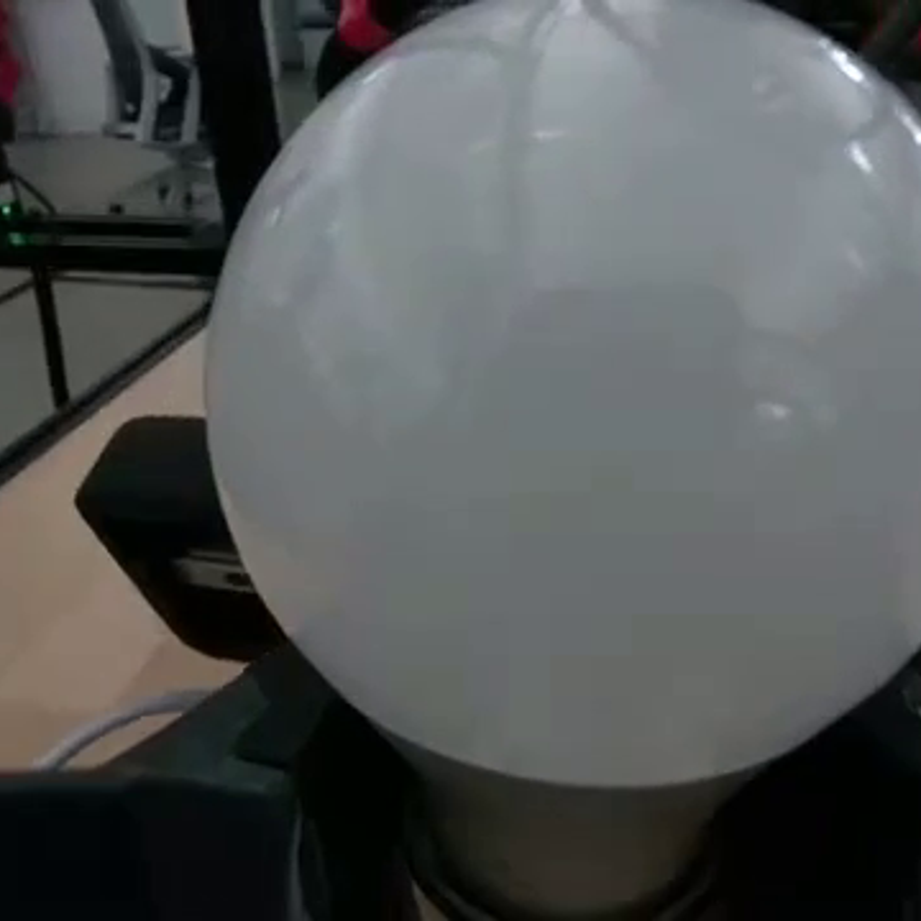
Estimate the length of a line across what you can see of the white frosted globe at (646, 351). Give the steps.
Real span ≈ 5.7 cm
Edge pixels: (316, 668), (907, 102)
Span in the image = √((907 − 316)² + (668 − 102)²) = 818 px
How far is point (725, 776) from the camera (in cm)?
5.6
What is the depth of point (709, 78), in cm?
5.4
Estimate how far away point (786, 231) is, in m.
0.051
